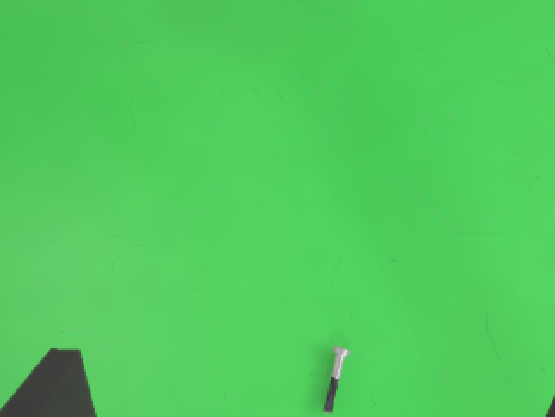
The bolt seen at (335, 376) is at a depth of 35.2 centimetres.
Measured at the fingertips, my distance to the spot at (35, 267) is 42.4 centimetres.
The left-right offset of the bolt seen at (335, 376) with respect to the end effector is 3.6 centimetres to the right.
